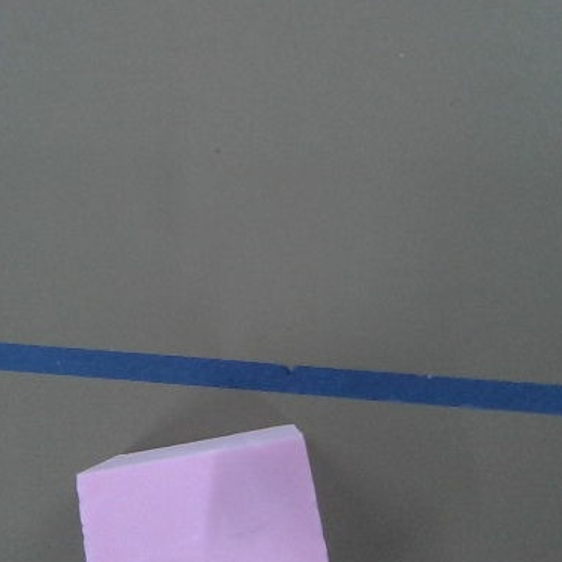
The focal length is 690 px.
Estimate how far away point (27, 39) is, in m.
0.274
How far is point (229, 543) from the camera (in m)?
0.179
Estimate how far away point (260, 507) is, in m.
0.179
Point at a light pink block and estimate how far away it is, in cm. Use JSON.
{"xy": [204, 525], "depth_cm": 18.0}
